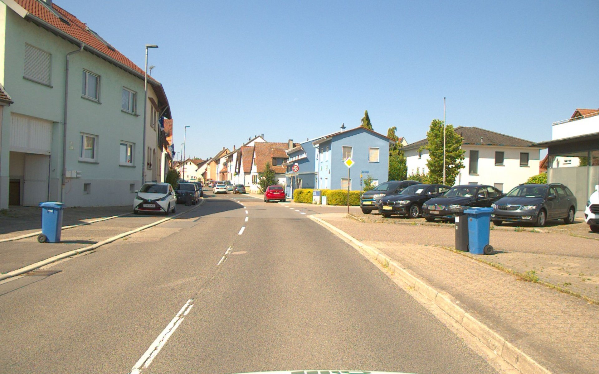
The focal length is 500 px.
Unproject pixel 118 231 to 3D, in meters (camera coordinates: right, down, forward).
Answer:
(-5.80, 1.41, 15.69)

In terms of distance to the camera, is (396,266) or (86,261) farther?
(86,261)

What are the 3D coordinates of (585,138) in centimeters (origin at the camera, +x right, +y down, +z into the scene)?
(1294, -201, 2318)

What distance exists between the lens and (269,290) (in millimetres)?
7289

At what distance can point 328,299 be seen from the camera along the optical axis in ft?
22.0

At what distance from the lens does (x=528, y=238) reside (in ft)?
45.1

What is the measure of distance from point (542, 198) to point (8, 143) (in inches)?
763

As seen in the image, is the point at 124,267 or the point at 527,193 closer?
the point at 124,267

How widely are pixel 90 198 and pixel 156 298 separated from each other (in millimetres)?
19469

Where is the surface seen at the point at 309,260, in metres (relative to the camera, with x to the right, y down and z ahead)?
(0.10, 1.48, 10.22)

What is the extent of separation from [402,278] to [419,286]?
3.10 feet

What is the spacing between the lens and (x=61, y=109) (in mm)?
21856

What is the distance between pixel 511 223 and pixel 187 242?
1145 centimetres

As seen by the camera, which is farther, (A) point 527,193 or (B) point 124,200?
(B) point 124,200

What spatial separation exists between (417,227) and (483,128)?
37783mm

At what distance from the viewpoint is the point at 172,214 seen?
79.7 ft

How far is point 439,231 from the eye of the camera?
16.1 meters

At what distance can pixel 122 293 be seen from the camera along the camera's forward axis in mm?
7205

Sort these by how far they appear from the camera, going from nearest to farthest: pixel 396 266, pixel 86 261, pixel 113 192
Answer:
1. pixel 396 266
2. pixel 86 261
3. pixel 113 192

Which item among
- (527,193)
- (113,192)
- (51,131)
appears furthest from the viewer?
(113,192)

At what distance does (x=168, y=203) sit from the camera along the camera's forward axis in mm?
23684

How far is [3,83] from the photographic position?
59.9ft

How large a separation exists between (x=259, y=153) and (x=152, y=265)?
6942 cm
